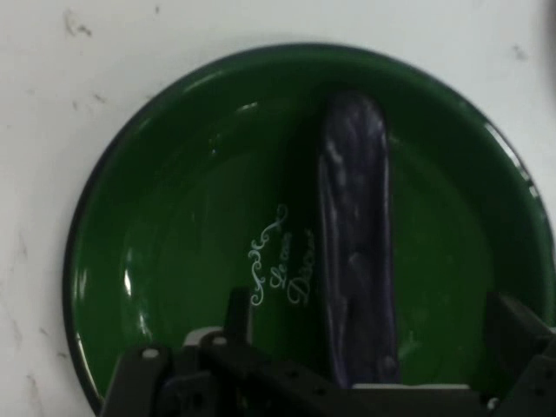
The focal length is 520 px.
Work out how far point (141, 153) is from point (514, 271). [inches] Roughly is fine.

7 in

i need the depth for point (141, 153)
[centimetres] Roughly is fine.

25 cm

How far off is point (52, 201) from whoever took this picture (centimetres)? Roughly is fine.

27 cm

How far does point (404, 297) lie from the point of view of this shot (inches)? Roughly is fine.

10 in

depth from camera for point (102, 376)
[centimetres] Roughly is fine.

23 cm

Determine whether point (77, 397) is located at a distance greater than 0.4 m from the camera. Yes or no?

no

